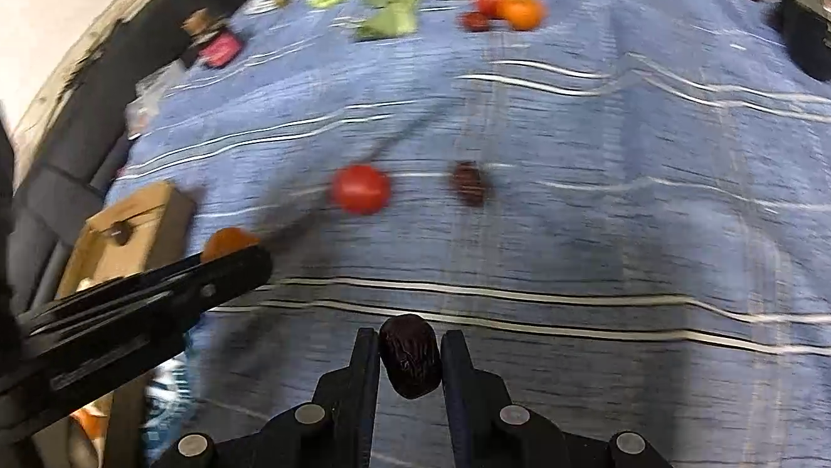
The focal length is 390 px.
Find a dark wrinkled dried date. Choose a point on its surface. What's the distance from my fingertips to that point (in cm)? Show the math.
Where the fingertips would meet: pixel (408, 345), depth ~ 12.9 cm
Dark wrinkled dried date: pixel (411, 364), depth ~ 10.7 cm
Forward = object depth - fingertip depth = 10.7 - 12.9 = -2.2 cm
Right of the fingertips ~ 0.1 cm
Down from the fingertips ~ 0.0 cm
Distance = sqrt(forward**2 + right**2 + down**2) = sqrt((-2.2)**2 + 0.1**2 + 0.0**2) = 2.2 cm
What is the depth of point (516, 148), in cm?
20.8
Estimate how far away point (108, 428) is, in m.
0.18
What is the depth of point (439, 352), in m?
0.11
